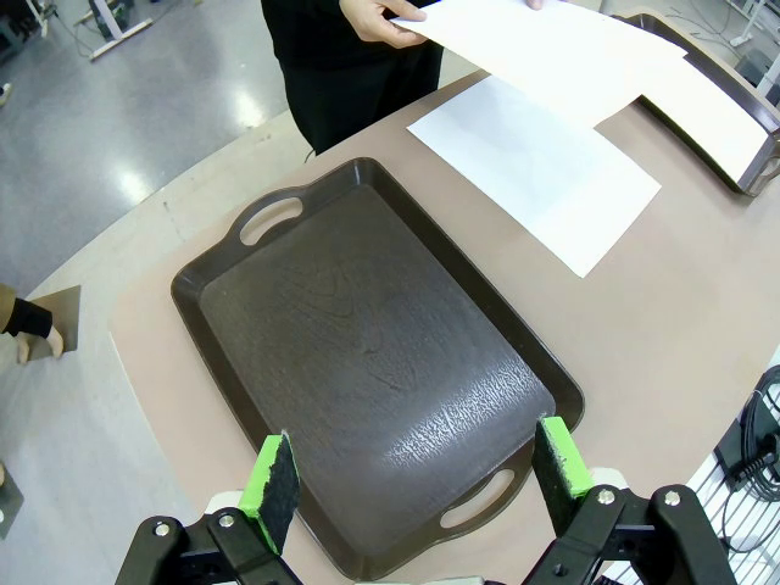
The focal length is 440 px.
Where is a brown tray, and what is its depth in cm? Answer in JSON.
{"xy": [350, 332], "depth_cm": 46.0}
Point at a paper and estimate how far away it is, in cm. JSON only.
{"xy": [556, 176], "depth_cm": 52.9}
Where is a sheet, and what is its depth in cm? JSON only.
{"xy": [689, 98], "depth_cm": 58.0}
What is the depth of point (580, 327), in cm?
45.3
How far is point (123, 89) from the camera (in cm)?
202.8
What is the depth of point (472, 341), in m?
0.449
